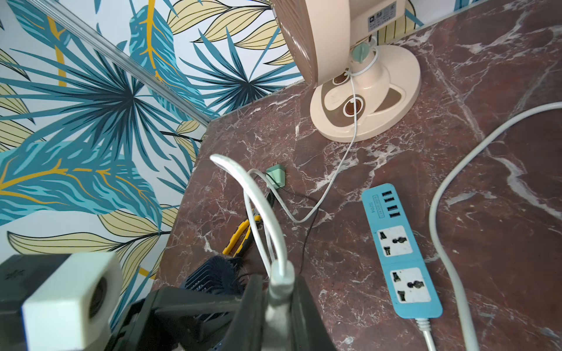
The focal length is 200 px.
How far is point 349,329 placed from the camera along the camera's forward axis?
0.283m

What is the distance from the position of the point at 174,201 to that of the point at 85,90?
412 millimetres

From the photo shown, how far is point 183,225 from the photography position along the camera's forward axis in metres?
0.646

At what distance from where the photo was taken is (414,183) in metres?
0.307

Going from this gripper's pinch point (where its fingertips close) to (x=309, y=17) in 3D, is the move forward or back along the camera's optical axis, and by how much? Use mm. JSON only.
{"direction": "forward", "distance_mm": 105}

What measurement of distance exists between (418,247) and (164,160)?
0.790 m

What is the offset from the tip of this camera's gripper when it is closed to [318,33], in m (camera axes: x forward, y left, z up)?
(0.116, -0.044, 0.190)

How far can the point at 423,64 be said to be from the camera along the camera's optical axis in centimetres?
37.4

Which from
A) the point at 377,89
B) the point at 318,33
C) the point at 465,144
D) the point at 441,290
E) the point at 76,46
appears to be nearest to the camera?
the point at 318,33

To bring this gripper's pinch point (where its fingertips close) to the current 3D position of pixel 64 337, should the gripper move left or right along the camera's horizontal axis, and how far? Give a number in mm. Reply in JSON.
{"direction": "left", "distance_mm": 93}

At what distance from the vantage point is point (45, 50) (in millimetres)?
522

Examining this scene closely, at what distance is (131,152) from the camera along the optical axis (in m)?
0.663

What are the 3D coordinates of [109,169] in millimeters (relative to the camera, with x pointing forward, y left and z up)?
(611, 516, 9)

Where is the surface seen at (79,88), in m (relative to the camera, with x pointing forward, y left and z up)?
(0.572, 0.571, 0.227)

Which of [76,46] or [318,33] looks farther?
[76,46]

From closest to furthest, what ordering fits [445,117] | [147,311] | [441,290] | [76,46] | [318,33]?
[147,311]
[318,33]
[441,290]
[445,117]
[76,46]

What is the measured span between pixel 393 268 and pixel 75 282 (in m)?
0.304

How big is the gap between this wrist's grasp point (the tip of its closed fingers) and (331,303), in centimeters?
27.1

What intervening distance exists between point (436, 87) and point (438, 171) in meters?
0.150

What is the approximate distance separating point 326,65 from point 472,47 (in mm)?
294

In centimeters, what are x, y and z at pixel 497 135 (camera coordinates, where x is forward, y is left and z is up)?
(26.7, -30.1, 4.7)

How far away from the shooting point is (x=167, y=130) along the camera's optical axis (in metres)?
0.763

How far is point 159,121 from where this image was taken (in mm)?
744

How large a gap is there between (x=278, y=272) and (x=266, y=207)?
26 millimetres

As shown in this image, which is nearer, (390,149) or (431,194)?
(431,194)

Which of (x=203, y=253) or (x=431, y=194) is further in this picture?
(x=203, y=253)

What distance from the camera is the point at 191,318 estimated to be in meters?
0.166
